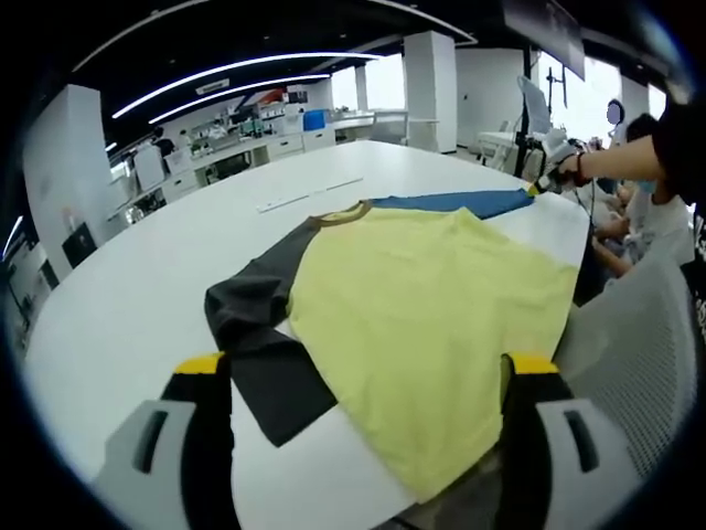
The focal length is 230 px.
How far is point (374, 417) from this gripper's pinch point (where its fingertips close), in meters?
0.087

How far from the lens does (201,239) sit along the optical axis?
44.7 centimetres

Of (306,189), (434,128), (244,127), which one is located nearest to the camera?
(306,189)

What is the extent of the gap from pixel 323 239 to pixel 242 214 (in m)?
0.288

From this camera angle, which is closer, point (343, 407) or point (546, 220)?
point (343, 407)

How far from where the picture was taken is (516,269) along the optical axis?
28.4 cm

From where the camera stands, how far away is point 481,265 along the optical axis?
300mm

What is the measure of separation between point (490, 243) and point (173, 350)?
0.497 metres

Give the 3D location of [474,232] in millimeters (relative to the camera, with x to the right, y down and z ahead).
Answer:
(193, -49, 368)

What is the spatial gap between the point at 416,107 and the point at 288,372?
5.006 meters

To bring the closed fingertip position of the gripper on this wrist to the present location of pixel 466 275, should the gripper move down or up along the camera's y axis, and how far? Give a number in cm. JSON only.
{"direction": "up", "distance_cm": 3.1}

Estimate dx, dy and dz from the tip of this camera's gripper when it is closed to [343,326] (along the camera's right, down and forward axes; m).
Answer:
(-0.018, 0.019, 0.114)

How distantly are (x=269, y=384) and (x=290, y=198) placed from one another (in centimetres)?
48.0

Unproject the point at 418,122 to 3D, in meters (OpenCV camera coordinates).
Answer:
(0.872, -2.161, 3.107)

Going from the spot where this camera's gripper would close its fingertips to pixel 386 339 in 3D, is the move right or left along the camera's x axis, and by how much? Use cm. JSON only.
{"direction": "right", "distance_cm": 2.6}

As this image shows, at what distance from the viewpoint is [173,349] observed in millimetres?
214

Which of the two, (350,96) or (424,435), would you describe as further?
(350,96)

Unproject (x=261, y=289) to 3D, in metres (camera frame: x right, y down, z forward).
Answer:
(-0.128, 0.037, 0.275)

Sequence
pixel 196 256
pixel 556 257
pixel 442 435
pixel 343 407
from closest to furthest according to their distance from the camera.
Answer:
1. pixel 442 435
2. pixel 343 407
3. pixel 556 257
4. pixel 196 256

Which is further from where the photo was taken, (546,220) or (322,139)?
(322,139)

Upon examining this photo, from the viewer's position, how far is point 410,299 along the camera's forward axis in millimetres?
263

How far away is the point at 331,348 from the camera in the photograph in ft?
0.710

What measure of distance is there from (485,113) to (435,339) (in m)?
5.392

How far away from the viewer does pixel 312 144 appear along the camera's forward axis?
7.641 feet

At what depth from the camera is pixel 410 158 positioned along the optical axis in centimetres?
81.3

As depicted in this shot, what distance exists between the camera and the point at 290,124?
2174mm

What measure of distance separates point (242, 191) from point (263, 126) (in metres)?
5.758
